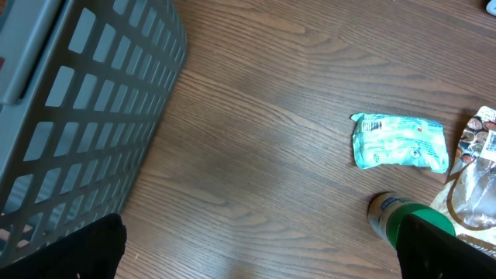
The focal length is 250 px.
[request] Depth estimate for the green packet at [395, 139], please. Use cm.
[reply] Depth: 33.9cm.
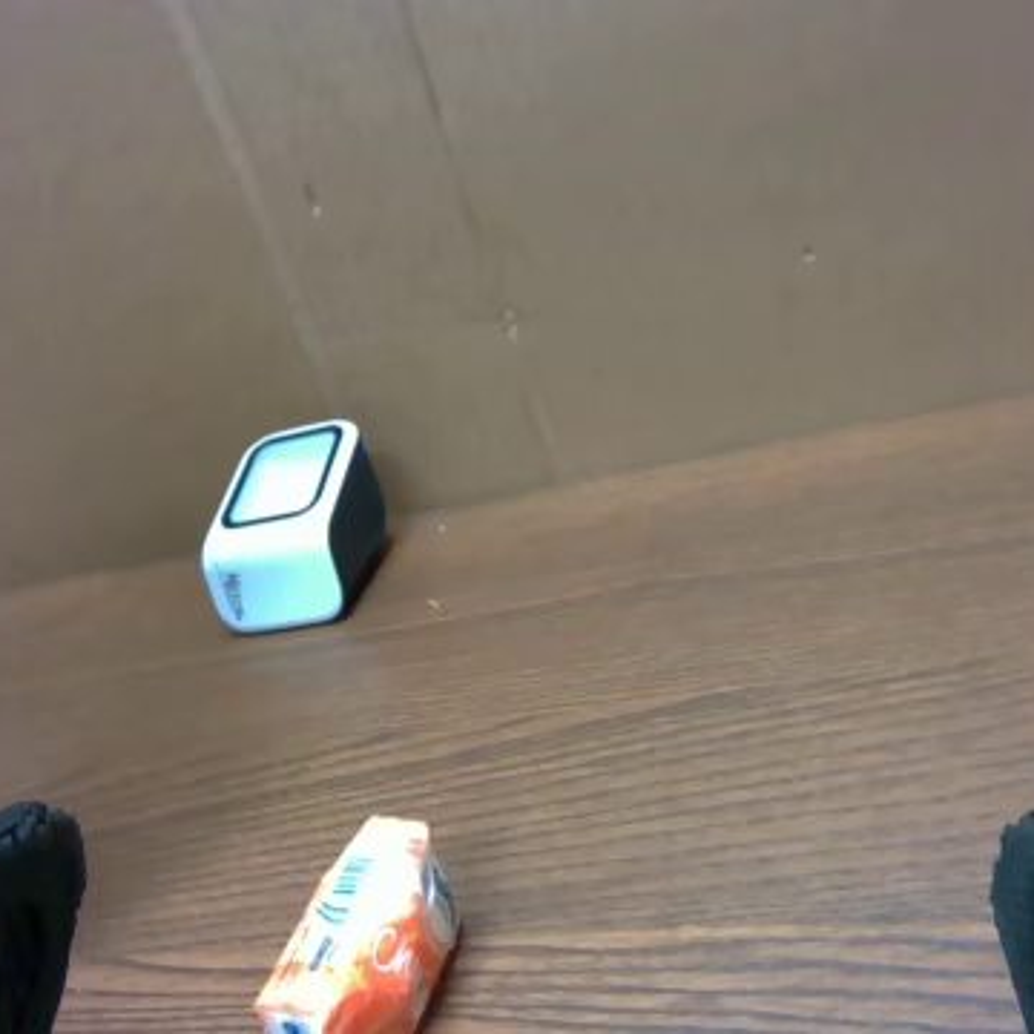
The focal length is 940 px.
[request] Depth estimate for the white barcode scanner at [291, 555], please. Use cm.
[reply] Depth: 55.5cm.
